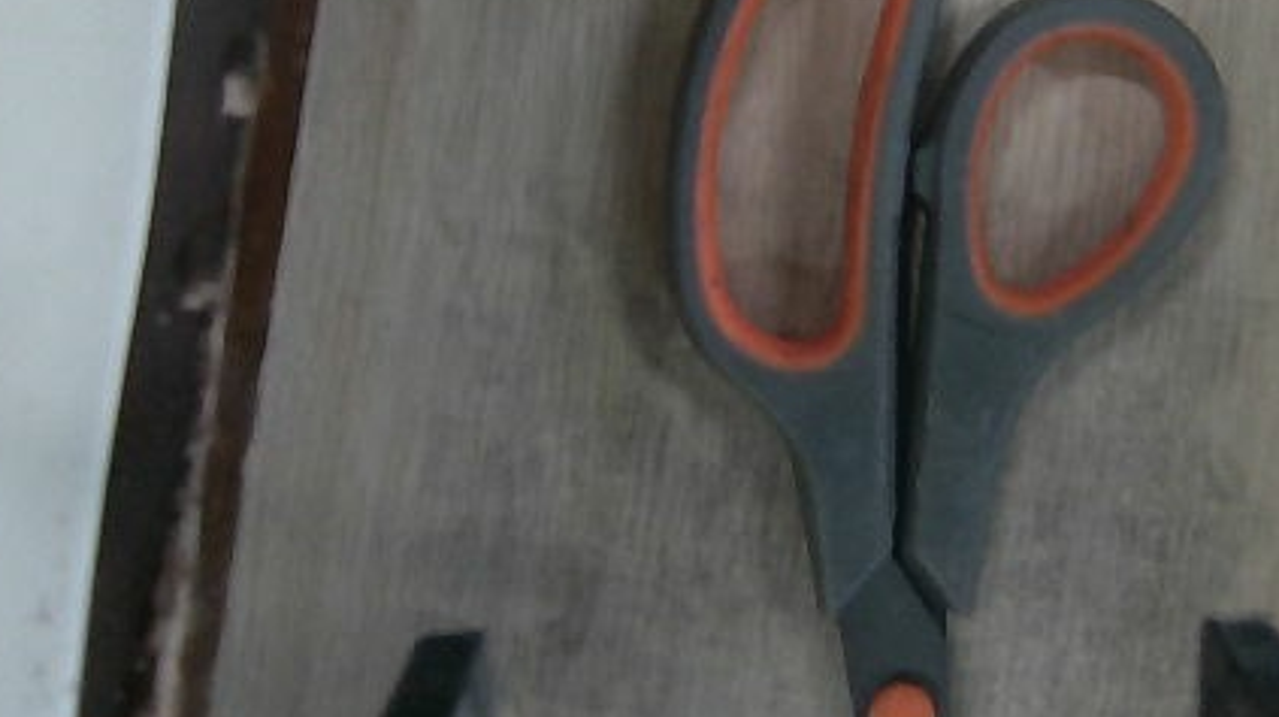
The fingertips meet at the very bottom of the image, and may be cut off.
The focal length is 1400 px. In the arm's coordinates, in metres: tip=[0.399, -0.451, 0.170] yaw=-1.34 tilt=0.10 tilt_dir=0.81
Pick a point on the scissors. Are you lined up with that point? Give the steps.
Scissors: pixel (893, 400)
Spot straight below the gripper: (837, 568)
Error right in the image ≈ 0.009 m
Error up in the image ≈ 0.024 m
Image right, in the arm's axes = (cos(yaw), sin(yaw)) = (cos(-1.34), sin(-1.34)) = (0.229, -0.973)
Image up, in the arm's axes = (-sin(yaw), cos(yaw)) = (0.973, 0.229)
Move = error right × image right + error up × image up = 0.009 × (0.229, -0.973) + 0.024 × (0.973, 0.229) = (0.025, -0.003) m
Target = tip + move = (0.399, -0.451) + (0.025, -0.003) = (0.424, -0.454) m
Distance to move = √(0.025² + (-0.003)²) = 0.025 m
Lined up (within 0.02 m)? 0.025 ≥ 0.02, so no
